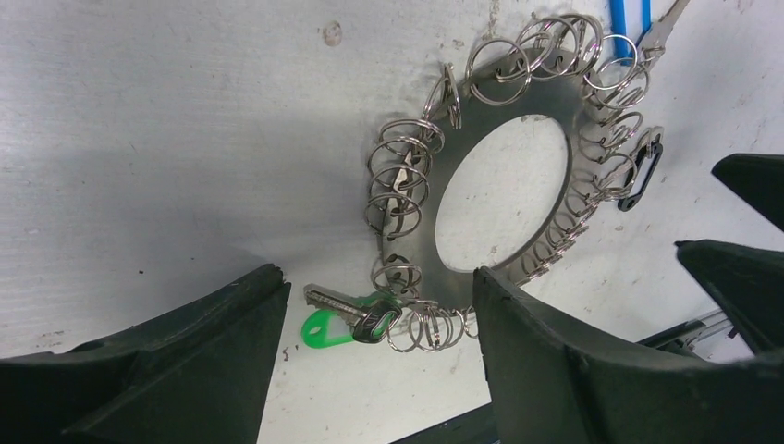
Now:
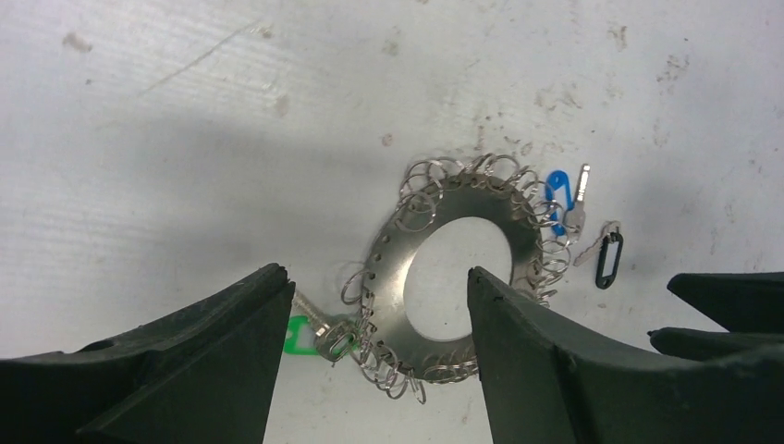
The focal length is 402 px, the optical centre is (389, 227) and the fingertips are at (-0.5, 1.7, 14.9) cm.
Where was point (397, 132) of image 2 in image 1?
[345, 15]
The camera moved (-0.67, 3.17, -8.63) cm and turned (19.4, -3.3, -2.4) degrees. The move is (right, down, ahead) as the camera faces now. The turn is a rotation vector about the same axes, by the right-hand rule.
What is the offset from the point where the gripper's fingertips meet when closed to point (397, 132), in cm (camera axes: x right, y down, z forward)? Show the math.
In image 1: (345, 15)
Lens distortion: small
Without the rotation = (345, 15) rotated by (-19.4, 3.3, 2.4) degrees = (377, 167)
Disparity in y = 167 - 132 = 35 px
Pixels from centre = 167 - 227 = -60 px
Depth = (focal length * move down - pixels from centre * move ahead) / disparity = (402 * 3.17 - (-60) * (-8.63)) / 35 = (1274.34 - 517.8) / 35 = 756.54 / 35 = 21.6 cm
Right of the camera = (x - centre x) * depth / focal length = (397 - 389) * 21.6 / 402 = 0.4 cm
Down from the camera = (y - centre y) * depth / focal length = (132 - 227) * 21.6 / 402 = -5.1 cm
From the fingertips = (right, down, depth) - fingertips = (0.4, -5.1, 21.6) - (-0.5, 1.7, 14.9) = (0.9, -6.8, 6.7) cm
If I closed now, would that point be between the fingertips? no
